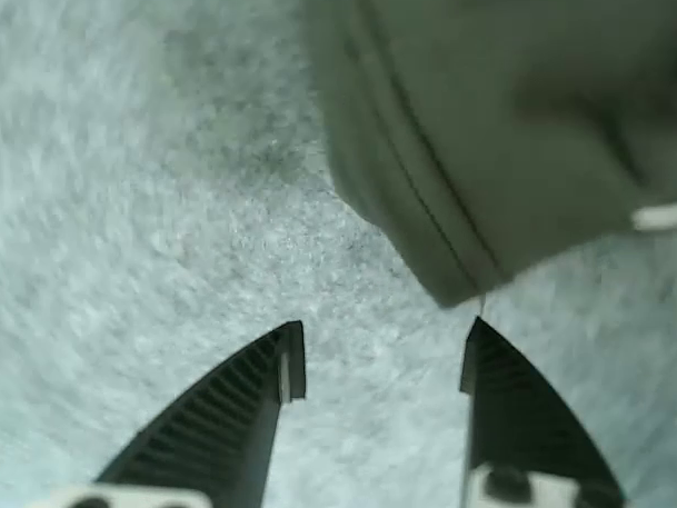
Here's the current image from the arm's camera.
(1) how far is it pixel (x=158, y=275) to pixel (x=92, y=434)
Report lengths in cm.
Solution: 7.7 cm
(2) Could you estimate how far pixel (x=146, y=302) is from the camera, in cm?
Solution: 16.2 cm
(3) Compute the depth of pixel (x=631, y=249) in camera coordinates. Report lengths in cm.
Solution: 16.2 cm
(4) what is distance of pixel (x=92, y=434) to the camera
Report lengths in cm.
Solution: 18.8 cm
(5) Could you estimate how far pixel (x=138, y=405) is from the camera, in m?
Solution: 0.183 m
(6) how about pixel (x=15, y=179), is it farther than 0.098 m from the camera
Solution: yep
